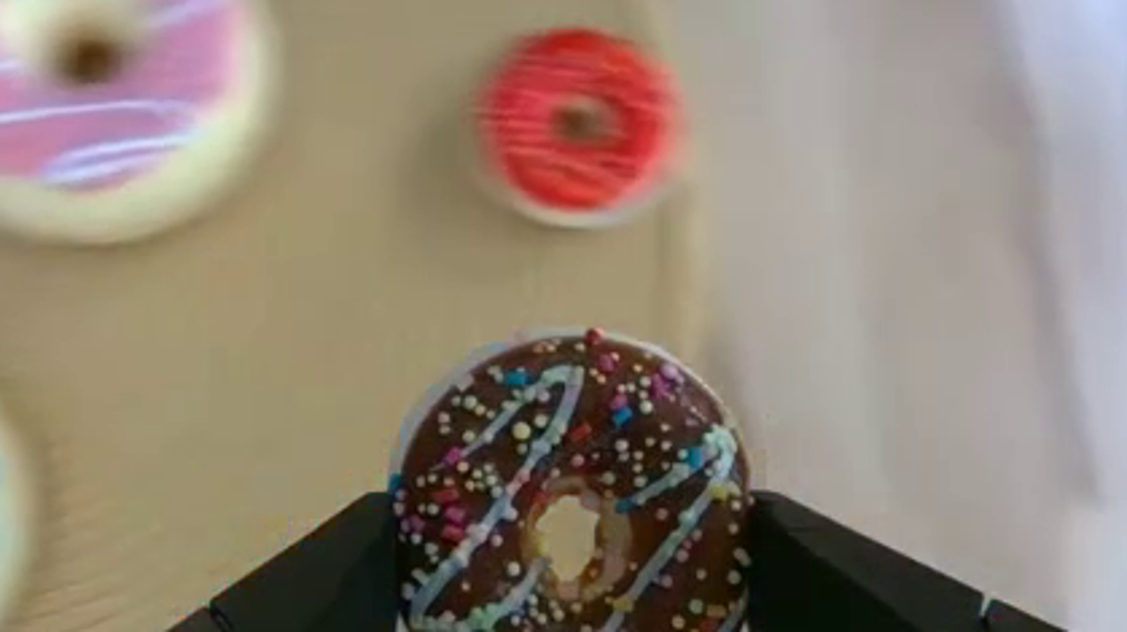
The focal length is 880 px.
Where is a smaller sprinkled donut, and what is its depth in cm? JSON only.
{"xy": [576, 108], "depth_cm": 20.8}
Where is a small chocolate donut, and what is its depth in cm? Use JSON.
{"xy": [571, 412], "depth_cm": 9.8}
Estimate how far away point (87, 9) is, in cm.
19.5
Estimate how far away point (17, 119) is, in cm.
18.4
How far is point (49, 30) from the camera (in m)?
0.20
